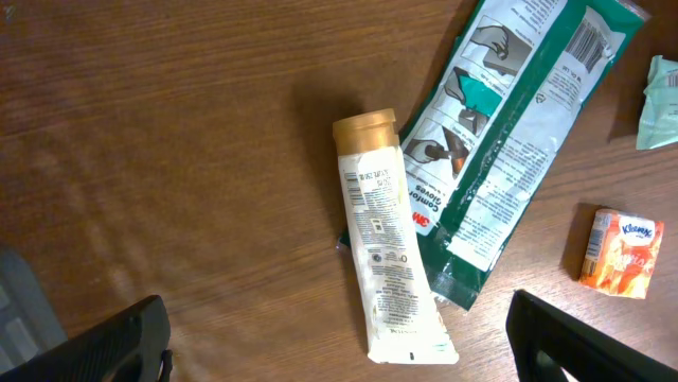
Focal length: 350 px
From the camera's viewpoint, should the gold cap at <363, 132> be moved left or right to close the sideways gap to the green packet at <540, 48>?
right
If image x increased to the left instead, would the x of the green packet at <540, 48> minus the x of the gold cap at <363, 132> be negative or positive?
negative
